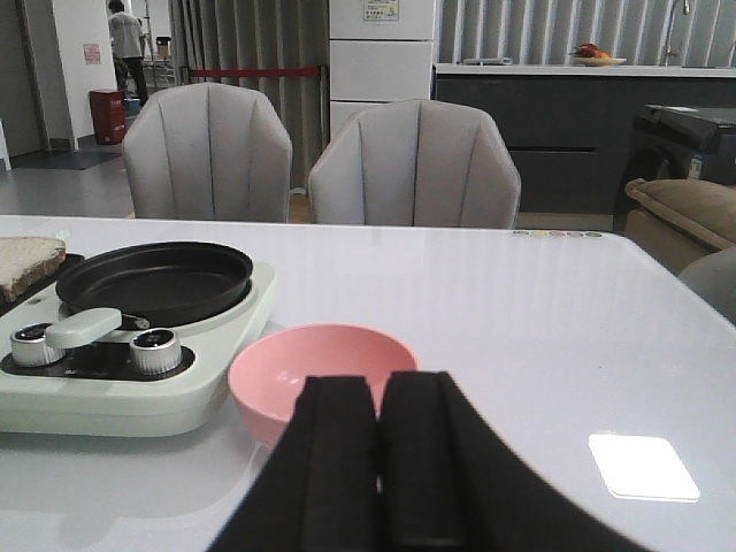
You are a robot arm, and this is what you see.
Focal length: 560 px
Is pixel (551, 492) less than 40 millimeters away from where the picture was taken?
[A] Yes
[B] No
[B] No
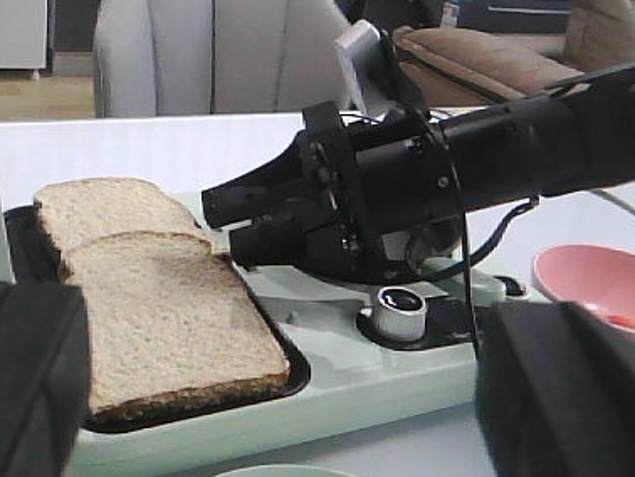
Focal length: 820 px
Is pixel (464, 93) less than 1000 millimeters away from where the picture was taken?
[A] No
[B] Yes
[A] No
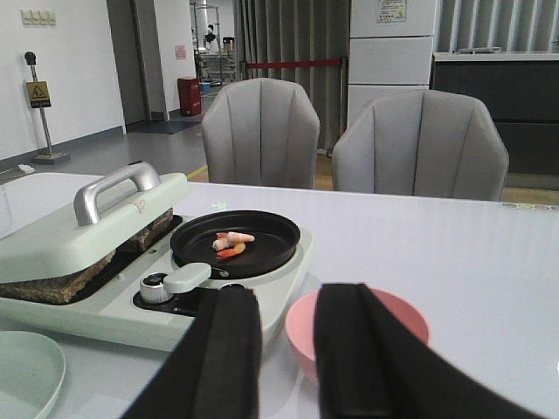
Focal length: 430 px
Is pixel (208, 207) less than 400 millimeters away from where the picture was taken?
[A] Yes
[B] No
[B] No
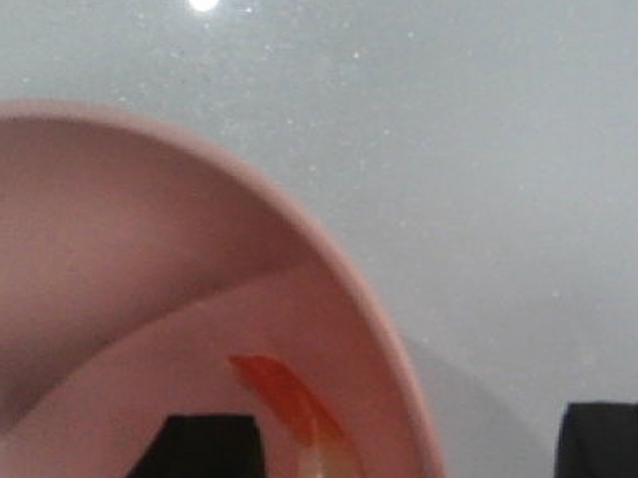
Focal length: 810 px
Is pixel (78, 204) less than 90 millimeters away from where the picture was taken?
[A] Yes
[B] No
[B] No
